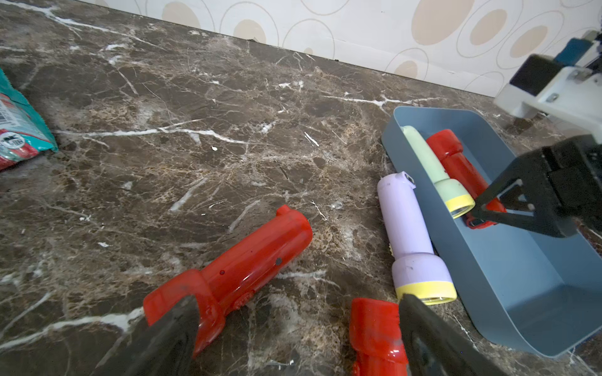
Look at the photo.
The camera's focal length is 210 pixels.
the glossy red plastic cylinder flashlight at (224,285) lateral side relative to the gripper	left
the lilac flashlight at (421,273) separation from fingertips	5.5 in
TCP approach distance the glossy red plastic cylinder flashlight at (224,285)	1.3 in
